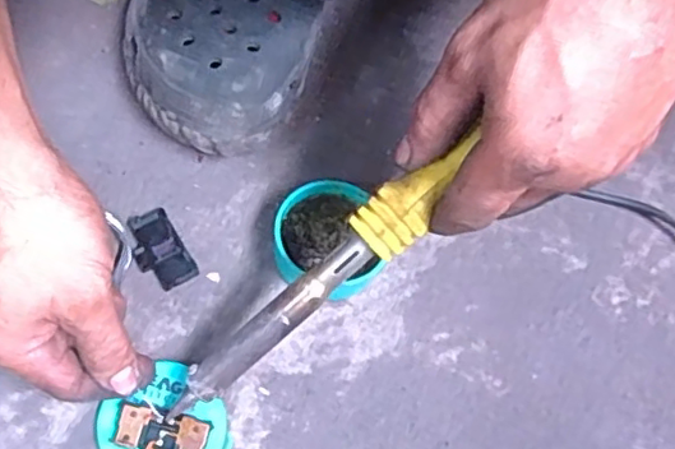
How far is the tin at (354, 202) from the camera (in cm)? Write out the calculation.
Edges: (330, 178), (330, 301)
True size ≈ 6.7 cm
Size in the image = 301 - 178 = 123 px
Focal length ≈ 720 px
Distance = focal length × true size / size in the image = 720 × 6.7 / 123 = 39.2 cm
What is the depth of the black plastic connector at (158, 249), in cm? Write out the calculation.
Edges: (138, 215), (180, 286)
True size ≈ 4.6 cm
Size in the image = √((180 - 138)² + (286 - 215)²) = 82 px
Distance = focal length × true size / size in the image = 720 × 4.6 / 82 = 40.4 cm
